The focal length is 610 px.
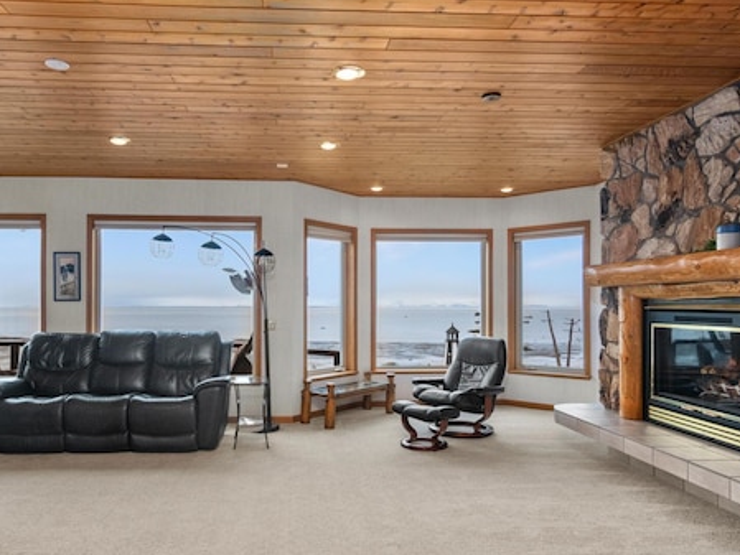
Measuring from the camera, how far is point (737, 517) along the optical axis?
366 cm

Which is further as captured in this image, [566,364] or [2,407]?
[566,364]

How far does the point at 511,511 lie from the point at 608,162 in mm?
3155

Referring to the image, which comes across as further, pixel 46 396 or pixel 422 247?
pixel 422 247

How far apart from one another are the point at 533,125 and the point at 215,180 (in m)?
3.28

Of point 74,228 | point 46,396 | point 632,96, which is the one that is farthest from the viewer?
point 74,228

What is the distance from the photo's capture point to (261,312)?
21.1 ft

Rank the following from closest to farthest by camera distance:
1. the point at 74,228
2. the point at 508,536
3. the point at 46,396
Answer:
1. the point at 508,536
2. the point at 46,396
3. the point at 74,228

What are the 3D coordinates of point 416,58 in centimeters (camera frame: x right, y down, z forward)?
(24, -119, 339)

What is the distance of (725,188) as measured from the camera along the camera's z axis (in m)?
4.06

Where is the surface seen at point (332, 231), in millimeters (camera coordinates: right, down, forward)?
(-447, -532, 7080)

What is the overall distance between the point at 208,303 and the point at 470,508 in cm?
408

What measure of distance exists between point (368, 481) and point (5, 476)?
2566mm

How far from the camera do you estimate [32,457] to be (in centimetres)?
466

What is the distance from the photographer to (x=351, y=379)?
23.6 feet

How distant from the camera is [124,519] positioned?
3360 millimetres

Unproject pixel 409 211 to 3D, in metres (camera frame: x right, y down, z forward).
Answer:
(0.47, -0.80, 7.59)

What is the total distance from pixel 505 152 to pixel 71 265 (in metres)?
4.40

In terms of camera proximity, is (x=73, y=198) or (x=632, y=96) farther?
(x=73, y=198)

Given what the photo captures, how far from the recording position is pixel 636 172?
4.99m

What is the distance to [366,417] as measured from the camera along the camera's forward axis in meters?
6.66

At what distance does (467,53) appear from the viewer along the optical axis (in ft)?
11.0

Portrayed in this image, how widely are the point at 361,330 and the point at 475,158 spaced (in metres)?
2.59
